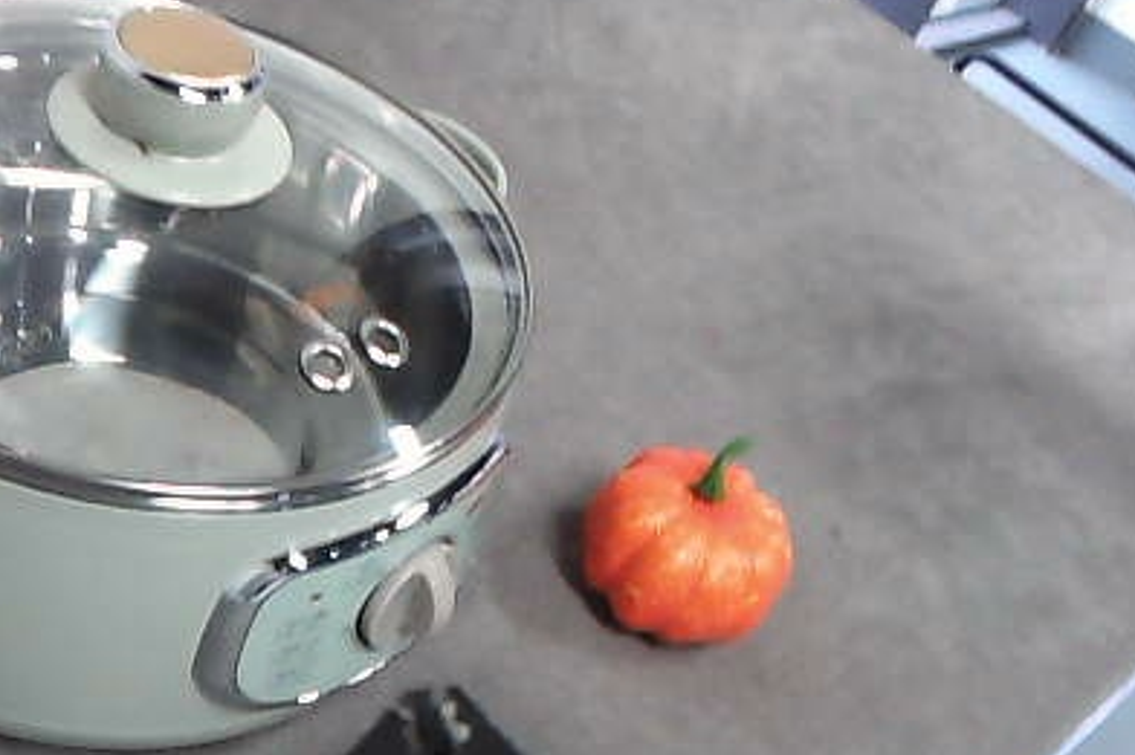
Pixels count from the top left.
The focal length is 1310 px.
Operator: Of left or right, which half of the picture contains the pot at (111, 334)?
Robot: left
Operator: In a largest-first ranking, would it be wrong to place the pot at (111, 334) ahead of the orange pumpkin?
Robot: no
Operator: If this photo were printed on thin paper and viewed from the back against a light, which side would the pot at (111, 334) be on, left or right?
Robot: right
